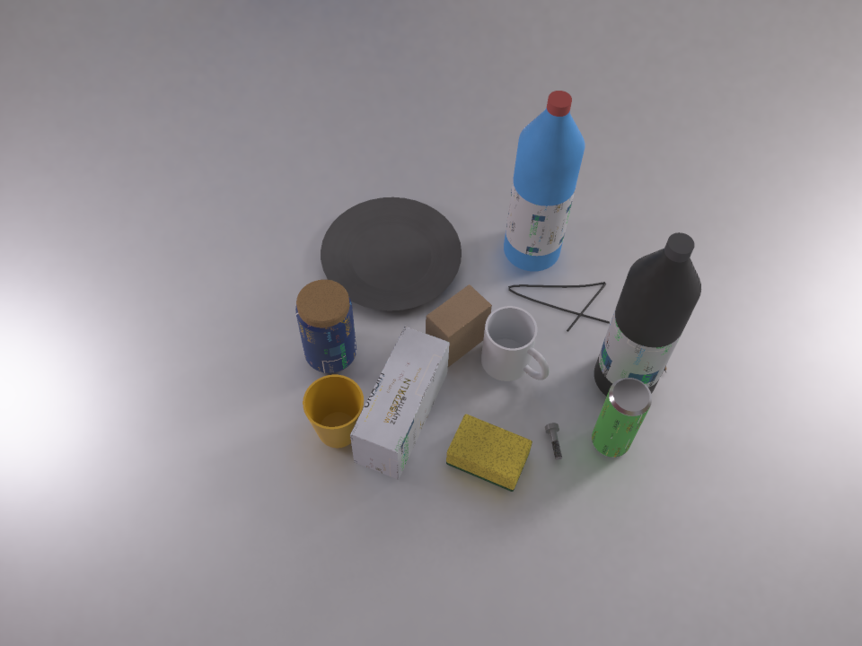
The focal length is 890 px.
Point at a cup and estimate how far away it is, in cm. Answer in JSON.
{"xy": [333, 408], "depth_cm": 120.9}
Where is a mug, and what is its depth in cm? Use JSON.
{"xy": [511, 335], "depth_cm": 127.3}
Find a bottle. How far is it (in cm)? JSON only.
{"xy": [543, 186], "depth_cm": 118.7}
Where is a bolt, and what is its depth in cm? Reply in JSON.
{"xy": [554, 439], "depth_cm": 119.0}
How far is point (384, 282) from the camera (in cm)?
133.3
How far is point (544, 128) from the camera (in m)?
1.135
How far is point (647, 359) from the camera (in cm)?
112.9
